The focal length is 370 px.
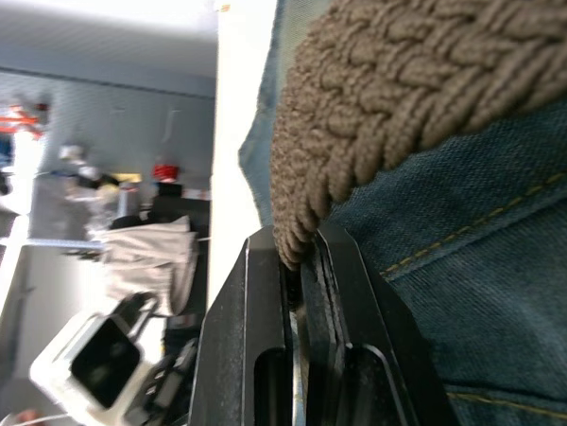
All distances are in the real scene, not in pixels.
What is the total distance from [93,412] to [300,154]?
0.23 metres

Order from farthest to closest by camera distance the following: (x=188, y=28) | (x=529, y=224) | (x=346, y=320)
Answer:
(x=188, y=28) → (x=529, y=224) → (x=346, y=320)

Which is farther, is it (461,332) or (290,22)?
(290,22)

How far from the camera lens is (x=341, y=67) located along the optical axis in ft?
0.20

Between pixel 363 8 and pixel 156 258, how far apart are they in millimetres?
1092

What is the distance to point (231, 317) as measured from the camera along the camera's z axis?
64 millimetres

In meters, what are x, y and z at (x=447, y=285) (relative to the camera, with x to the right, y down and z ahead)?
(0.045, 0.020, 0.102)

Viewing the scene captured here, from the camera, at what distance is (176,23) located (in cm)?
82.5

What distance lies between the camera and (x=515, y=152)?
0.09m

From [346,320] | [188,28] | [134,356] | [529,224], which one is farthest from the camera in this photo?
[188,28]

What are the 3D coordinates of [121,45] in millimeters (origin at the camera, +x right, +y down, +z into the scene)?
(-398, -410, 871)

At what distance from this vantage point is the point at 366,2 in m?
0.06

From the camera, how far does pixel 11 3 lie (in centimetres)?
79.9

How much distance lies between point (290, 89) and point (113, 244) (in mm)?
1109

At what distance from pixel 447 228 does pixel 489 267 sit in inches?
0.56

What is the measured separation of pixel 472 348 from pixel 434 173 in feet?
0.16

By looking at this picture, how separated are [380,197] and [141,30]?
0.92 m

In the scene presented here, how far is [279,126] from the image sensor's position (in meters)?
0.07

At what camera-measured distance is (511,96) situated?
1.82 inches

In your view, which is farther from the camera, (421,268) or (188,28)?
(188,28)

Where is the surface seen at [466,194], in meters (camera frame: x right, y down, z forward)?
(0.048, -0.005, 0.097)

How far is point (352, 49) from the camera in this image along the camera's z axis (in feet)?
0.20
